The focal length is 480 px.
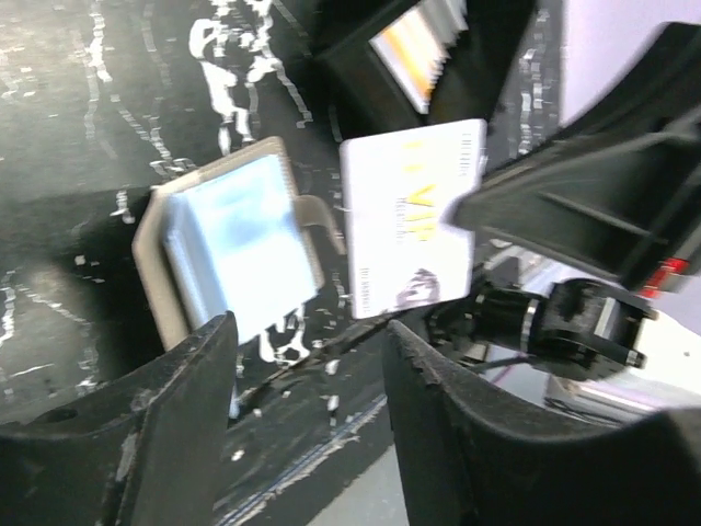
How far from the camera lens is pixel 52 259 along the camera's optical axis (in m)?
0.20

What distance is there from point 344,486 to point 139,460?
0.36 meters

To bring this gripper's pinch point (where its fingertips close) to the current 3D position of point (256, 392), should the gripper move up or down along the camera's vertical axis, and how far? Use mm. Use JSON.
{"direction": "down", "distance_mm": 66}

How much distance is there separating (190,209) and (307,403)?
6.96 inches

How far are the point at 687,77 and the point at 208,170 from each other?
215mm

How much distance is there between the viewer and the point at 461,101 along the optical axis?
35.5 centimetres

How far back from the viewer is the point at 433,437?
0.296 ft

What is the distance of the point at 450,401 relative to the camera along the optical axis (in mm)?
83

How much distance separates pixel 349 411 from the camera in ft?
1.27

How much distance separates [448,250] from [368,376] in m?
0.22

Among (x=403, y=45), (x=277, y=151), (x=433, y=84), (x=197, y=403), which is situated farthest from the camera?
(x=433, y=84)

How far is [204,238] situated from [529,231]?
0.517 ft

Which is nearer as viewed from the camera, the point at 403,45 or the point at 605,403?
the point at 403,45

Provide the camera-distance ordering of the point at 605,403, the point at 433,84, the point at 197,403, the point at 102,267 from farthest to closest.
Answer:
the point at 605,403 > the point at 433,84 > the point at 102,267 > the point at 197,403

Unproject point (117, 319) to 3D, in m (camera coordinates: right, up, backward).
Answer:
(-0.115, -0.028, -0.226)

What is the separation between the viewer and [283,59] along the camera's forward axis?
0.922 feet

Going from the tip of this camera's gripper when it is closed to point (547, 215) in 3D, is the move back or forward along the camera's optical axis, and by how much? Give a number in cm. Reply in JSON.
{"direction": "forward", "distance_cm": 5.4}

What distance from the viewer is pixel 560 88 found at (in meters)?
0.62

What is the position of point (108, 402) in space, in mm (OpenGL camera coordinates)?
(-41, -24, -77)

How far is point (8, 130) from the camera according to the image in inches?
7.07

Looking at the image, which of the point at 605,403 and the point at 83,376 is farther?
the point at 605,403

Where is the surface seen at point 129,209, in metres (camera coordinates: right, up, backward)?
(-0.108, 0.026, -0.223)

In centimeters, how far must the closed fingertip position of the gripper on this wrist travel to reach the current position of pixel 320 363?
20.8

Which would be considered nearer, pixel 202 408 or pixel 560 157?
pixel 202 408

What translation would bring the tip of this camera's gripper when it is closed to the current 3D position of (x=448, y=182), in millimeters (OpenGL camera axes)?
(52, 51, -42)

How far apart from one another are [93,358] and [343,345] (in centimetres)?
19.2

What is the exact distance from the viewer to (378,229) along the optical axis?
194 mm
